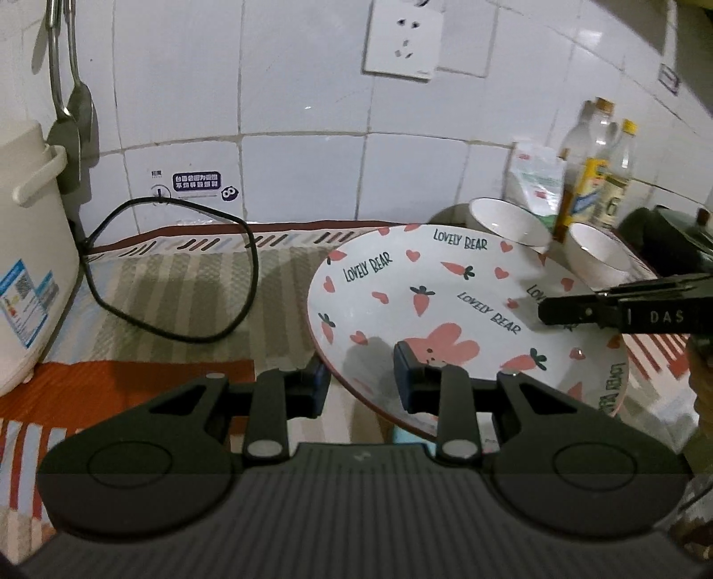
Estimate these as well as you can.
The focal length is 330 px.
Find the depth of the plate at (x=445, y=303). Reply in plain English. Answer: From the lens, the plate at (x=445, y=303) is about 22 cm away.
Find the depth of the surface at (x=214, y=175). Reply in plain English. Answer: From the lens, the surface at (x=214, y=175) is about 36 cm away.
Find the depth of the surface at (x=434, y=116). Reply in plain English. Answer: From the lens, the surface at (x=434, y=116) is about 38 cm away.
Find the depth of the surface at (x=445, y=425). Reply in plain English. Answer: From the lens, the surface at (x=445, y=425) is about 7 cm away.
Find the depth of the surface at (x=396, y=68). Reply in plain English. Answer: From the lens, the surface at (x=396, y=68) is about 33 cm away.
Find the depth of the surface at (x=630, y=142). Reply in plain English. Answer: From the lens, the surface at (x=630, y=142) is about 41 cm away.
